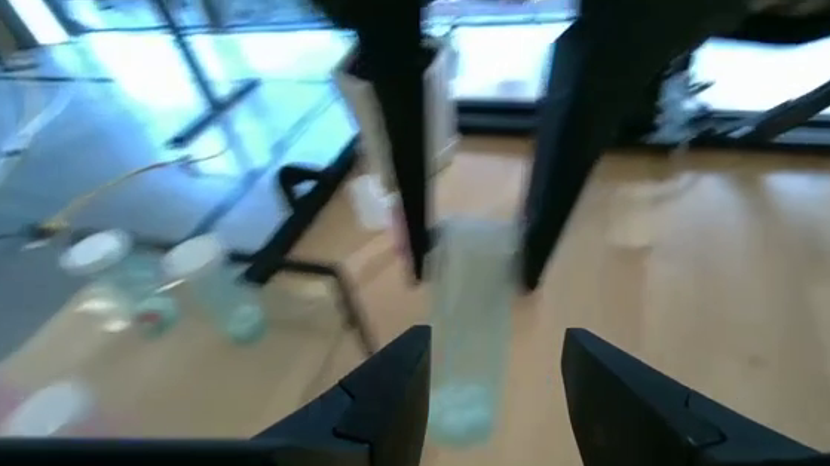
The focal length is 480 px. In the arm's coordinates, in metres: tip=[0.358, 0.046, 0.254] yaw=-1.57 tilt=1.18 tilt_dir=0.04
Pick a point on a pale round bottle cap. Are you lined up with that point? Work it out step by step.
Pale round bottle cap: pixel (103, 248)
Spot straight below the gripper: below the image
Offset right in the image: about -0.207 m
Offset up in the image: about 0.127 m
Image right, in the arm's axes = (cos(yaw), sin(yaw)) = (cos(-1.57), sin(-1.57)) = (0.001, -1.000)
Image up, in the arm's axes = (-sin(yaw), cos(yaw)) = (1.000, 0.001)
Move = offset right * image right + offset up * image up = -0.207 * (0.001, -1.000) + 0.127 * (1.000, 0.001) = (0.127, 0.207) m
New position = tip + move = (0.358, 0.046) + (0.127, 0.207) = (0.485, 0.253) m
Length of the move = sqrt(0.127^2 + 0.207^2) = 0.243 m
Lined up (within 0.02 m)? 0.243 >= 0.02, so no
